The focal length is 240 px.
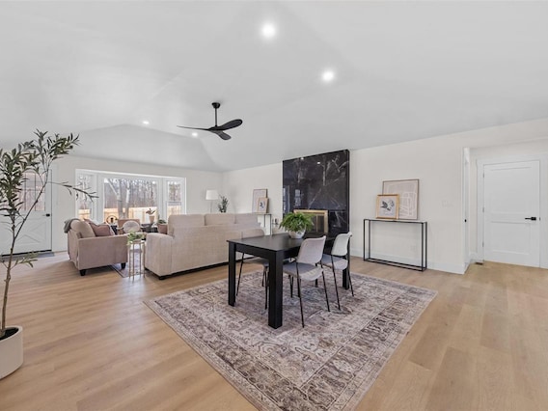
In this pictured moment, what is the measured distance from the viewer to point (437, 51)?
8.45 ft

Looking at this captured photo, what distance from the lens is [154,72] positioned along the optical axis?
9.47ft

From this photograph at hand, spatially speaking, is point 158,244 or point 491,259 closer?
point 158,244

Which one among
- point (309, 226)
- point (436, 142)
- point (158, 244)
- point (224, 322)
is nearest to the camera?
point (224, 322)

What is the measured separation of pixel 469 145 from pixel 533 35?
210cm

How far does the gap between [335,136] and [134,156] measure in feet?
17.5

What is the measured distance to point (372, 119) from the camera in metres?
4.28

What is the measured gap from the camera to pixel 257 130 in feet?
17.9

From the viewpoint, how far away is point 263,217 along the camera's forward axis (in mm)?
7609

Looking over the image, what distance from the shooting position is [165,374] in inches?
64.1

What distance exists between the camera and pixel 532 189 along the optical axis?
456 centimetres

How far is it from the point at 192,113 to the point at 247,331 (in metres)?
3.87

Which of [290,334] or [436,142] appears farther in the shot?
[436,142]

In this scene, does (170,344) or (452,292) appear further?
(452,292)

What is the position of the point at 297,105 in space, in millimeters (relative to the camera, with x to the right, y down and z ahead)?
(397, -1750, 4236)

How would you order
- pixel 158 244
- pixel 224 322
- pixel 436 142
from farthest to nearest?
pixel 436 142
pixel 158 244
pixel 224 322

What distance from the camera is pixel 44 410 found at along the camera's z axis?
1292mm

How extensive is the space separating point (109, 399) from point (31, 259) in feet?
3.87

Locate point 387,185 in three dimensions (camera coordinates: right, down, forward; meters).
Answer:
(2.23, -0.39, 4.91)

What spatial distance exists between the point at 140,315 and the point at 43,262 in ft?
11.8

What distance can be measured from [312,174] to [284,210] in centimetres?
136

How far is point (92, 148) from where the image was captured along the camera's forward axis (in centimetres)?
566

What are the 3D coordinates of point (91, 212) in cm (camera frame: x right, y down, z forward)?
(-497, 20, 624)
